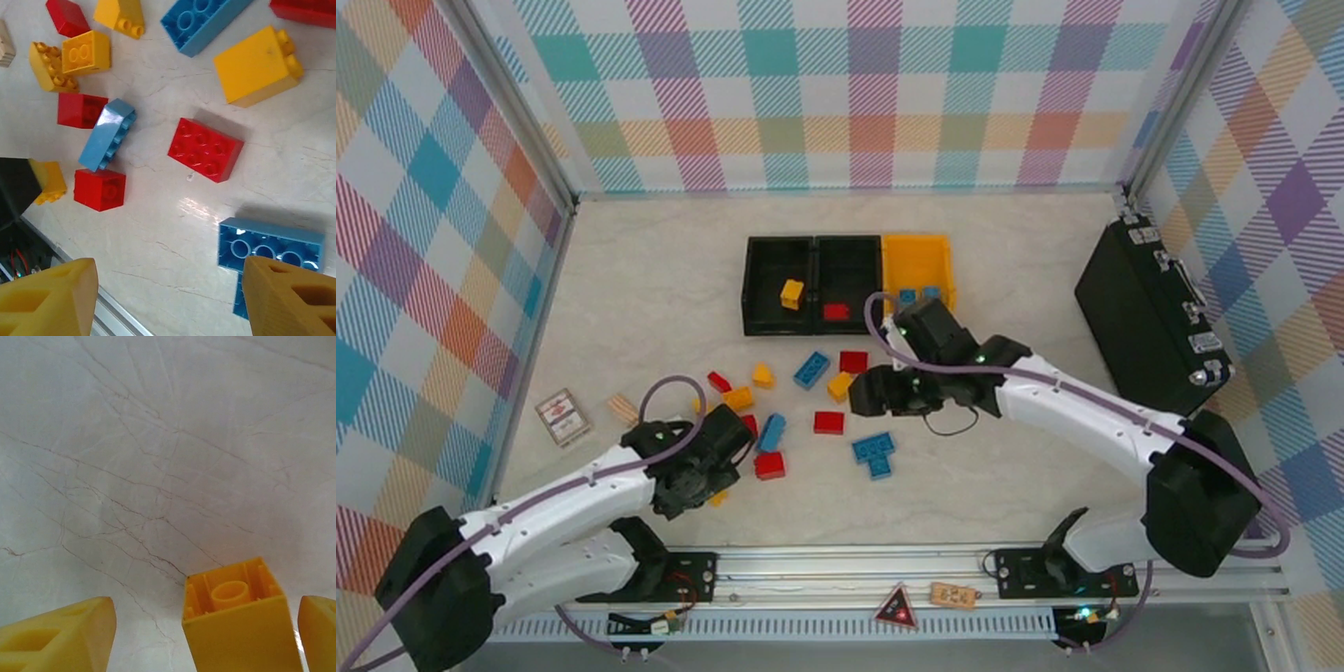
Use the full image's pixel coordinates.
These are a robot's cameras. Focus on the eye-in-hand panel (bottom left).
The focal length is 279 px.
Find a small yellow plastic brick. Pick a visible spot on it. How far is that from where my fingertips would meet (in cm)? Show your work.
Where the fingertips would meet: pixel (206, 611), depth ≈ 9.3 cm
Small yellow plastic brick: pixel (236, 629), depth ≈ 8.0 cm
Forward = object depth - fingertip depth = 8.0 - 9.3 = -1.3 cm
Right of the fingertips ≈ 0.9 cm
Down from the fingertips ≈ 0.0 cm
Total distance = √(forward² + right² + down²) = √((-1.3)² + 0.9² + 0.0²) = 1.6 cm
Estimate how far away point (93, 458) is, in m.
0.103
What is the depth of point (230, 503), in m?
0.107
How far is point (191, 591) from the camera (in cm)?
9.8
